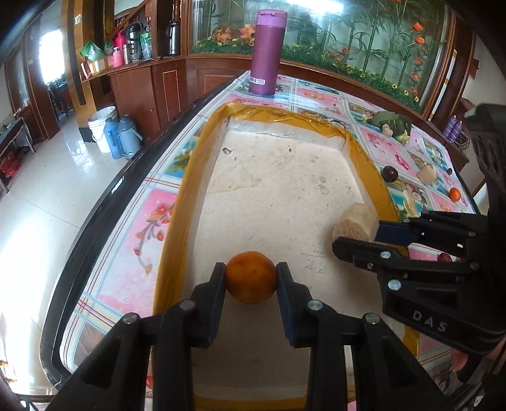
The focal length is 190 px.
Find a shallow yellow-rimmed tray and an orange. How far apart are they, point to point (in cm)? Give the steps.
Shallow yellow-rimmed tray: at (269, 180), depth ≈ 20.5 cm
Orange: at (250, 273), depth ≈ 10.4 cm
Gap across the image ≈ 7.3 cm
Depth gap = 20.5 - 10.4 = 10.1 cm
Straight-line distance = √(gap across the image² + depth gap²) = √(7.3² + 10.1²) = 12.5 cm
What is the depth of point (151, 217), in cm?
16.6
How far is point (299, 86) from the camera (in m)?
0.43
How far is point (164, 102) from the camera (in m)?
1.12
